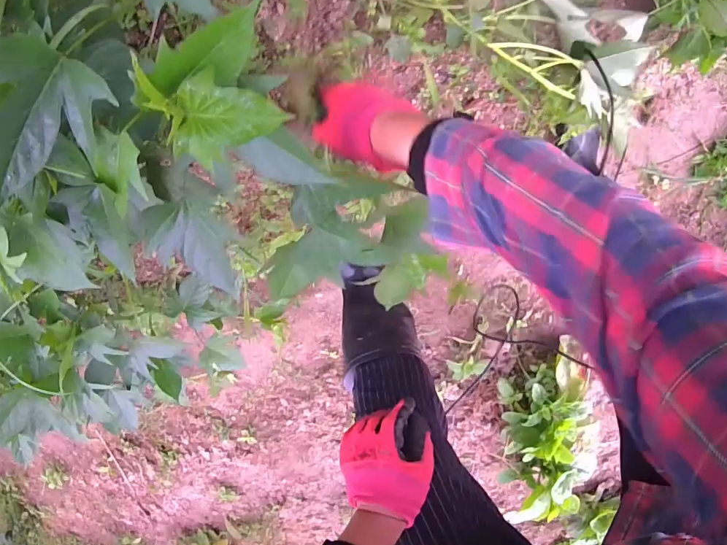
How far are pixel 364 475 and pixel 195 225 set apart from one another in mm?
293

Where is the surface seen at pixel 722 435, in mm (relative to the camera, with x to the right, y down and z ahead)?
(138, 72, 128)

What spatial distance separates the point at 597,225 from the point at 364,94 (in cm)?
25.5

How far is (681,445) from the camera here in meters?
0.15

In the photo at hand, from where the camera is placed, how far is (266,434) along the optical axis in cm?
110.3

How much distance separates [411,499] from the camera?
0.42 meters

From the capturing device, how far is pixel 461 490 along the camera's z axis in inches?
18.13

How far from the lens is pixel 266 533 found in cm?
120.9

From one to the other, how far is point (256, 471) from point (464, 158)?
1143 millimetres

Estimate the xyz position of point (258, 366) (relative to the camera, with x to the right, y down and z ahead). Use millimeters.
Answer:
(-252, 224, 1034)

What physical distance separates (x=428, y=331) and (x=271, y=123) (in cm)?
74.2

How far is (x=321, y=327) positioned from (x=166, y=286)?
38.4 centimetres

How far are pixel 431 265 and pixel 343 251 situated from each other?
0.12 meters

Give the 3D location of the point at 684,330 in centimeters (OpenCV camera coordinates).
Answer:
(14.6, 3.2, 16.8)

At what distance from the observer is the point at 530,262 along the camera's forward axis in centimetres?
26.6

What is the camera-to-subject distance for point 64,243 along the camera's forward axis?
0.33 m

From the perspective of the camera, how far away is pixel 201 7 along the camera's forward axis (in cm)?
23.5

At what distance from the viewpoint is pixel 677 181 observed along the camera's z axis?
0.79 metres
